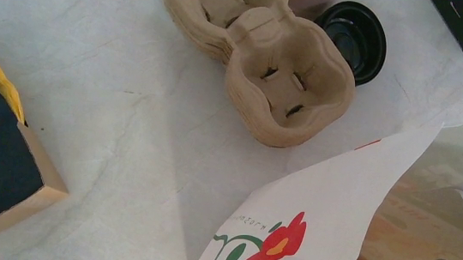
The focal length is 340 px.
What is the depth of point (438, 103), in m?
0.43
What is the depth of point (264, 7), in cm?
30.7
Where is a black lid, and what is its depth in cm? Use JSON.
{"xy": [350, 24], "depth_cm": 37.9}
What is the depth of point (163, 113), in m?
0.35
